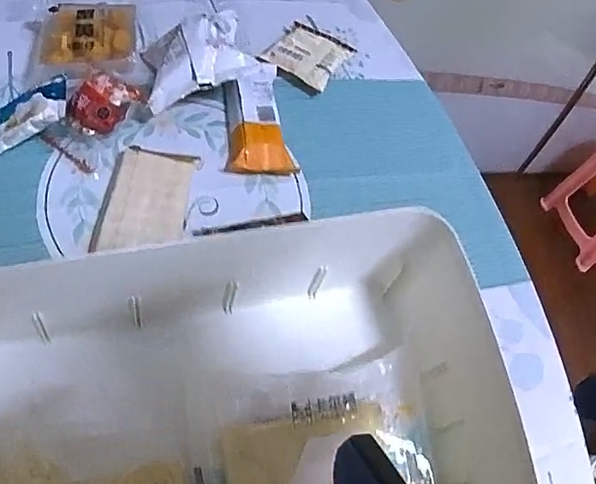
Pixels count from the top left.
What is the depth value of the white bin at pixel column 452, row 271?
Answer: ~31.5 cm
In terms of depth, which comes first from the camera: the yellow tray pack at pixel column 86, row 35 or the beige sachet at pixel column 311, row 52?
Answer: the yellow tray pack
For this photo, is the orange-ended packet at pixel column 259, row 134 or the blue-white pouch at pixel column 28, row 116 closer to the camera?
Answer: the blue-white pouch
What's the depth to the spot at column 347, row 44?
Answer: ~51.1 cm
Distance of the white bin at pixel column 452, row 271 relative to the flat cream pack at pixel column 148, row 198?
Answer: ~21.2 cm
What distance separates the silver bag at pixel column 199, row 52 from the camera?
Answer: ~39.5 cm
